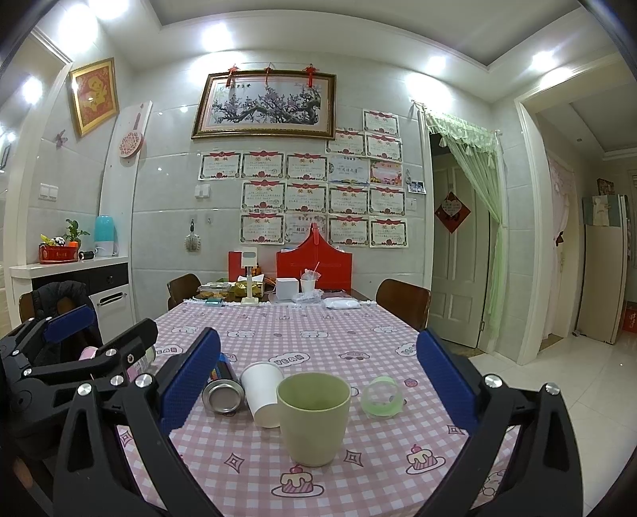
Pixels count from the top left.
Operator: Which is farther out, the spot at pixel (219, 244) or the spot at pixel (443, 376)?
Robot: spot at pixel (219, 244)
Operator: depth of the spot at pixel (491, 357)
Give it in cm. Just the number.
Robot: 175
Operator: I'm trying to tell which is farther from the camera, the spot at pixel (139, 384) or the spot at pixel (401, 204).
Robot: spot at pixel (401, 204)
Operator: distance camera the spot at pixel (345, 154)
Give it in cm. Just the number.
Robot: 151
